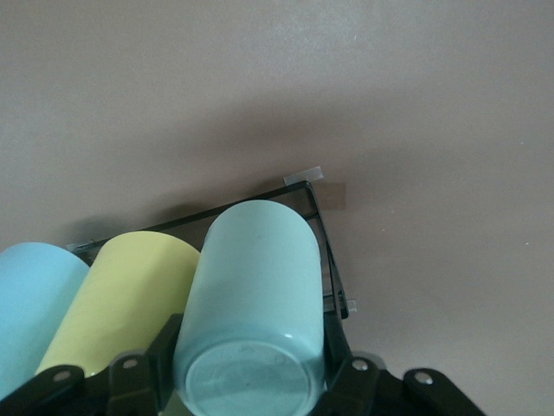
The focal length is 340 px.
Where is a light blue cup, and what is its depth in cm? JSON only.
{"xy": [248, 357], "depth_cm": 11.4}
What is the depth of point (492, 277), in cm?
29.3
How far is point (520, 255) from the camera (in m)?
0.284
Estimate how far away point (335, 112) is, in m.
0.248
